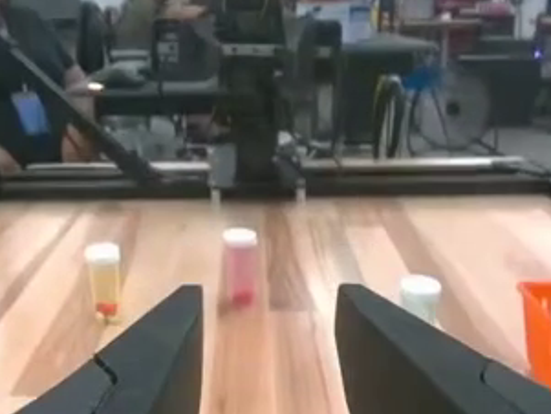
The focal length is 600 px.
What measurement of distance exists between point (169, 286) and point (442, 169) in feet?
1.500

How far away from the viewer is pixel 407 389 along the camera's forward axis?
78mm

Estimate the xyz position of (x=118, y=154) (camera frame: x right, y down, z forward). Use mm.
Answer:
(-204, -67, 748)

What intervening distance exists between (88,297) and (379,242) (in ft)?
0.987

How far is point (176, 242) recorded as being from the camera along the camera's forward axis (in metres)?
0.627

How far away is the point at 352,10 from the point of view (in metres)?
1.477

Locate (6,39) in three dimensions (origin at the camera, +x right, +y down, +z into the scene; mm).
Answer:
(-325, -202, 684)

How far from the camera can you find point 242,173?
76.2 centimetres

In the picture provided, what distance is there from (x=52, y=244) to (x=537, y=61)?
3.723 metres

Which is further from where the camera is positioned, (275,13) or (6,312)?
(275,13)

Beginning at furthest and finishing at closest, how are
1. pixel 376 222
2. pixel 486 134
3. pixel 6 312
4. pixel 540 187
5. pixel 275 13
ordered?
pixel 486 134, pixel 540 187, pixel 376 222, pixel 275 13, pixel 6 312

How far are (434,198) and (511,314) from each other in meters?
0.295

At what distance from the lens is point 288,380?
15.98 inches

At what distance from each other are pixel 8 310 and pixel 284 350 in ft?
0.778

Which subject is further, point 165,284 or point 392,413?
point 165,284

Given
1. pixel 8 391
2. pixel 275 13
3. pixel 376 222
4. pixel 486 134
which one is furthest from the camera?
pixel 486 134

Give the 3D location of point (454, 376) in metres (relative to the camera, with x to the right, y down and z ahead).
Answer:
(0.021, 0.020, 0.072)

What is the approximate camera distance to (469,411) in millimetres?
64

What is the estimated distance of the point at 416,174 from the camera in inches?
32.24

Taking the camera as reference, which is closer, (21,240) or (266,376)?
(266,376)

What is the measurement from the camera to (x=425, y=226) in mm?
680

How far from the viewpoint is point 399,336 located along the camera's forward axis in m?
0.084

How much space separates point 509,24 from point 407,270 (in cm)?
354.4
